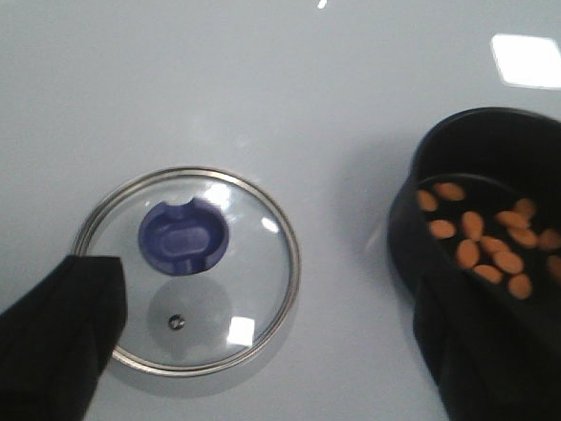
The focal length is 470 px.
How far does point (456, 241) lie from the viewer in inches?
15.63

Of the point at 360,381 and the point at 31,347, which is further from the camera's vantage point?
the point at 360,381

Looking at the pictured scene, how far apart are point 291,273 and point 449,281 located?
0.27 m

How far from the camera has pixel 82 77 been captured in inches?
17.46

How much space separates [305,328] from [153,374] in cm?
11.2

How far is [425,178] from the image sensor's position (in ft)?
1.39

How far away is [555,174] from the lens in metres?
0.39

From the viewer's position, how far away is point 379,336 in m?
0.36

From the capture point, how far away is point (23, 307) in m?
0.09

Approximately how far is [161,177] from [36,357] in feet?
1.10

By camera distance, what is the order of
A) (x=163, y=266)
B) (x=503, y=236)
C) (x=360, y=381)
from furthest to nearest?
(x=503, y=236)
(x=360, y=381)
(x=163, y=266)

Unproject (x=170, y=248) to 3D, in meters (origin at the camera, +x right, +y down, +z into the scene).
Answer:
(-0.075, 0.026, 0.319)

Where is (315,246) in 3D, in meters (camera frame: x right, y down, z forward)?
(0.029, 0.030, 0.388)

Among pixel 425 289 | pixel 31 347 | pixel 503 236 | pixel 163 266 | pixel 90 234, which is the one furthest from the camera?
pixel 503 236

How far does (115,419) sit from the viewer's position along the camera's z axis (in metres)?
0.32

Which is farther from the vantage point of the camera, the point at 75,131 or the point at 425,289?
the point at 75,131

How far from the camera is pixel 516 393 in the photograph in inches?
3.04

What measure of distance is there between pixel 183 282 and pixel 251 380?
0.289ft

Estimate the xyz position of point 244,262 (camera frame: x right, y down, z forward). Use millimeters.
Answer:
(-29, 41, 376)

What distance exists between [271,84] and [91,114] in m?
0.17

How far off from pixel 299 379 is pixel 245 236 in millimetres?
117

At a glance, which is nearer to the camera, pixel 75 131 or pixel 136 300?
pixel 136 300

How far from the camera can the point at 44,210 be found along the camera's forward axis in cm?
37.7
